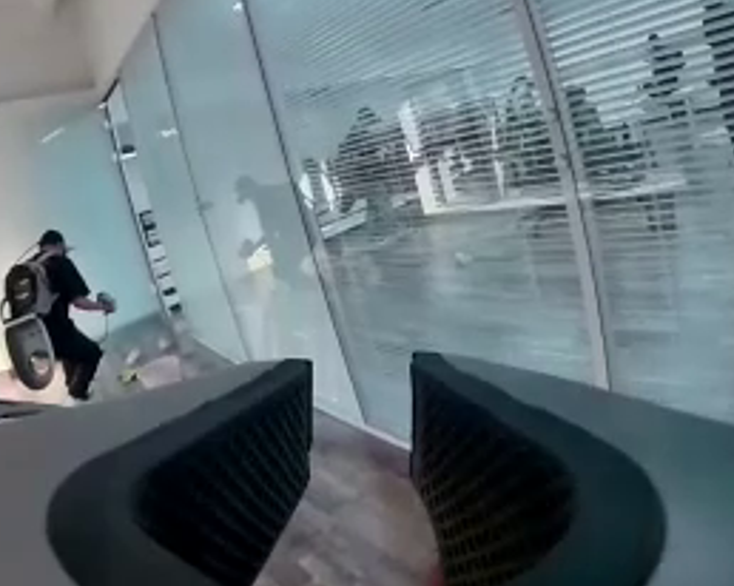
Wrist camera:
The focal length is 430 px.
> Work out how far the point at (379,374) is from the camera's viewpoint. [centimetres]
about 186.0 centimetres
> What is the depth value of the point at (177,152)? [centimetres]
about 256.5 centimetres
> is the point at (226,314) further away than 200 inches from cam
no
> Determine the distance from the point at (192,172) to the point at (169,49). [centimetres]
about 77.4 centimetres
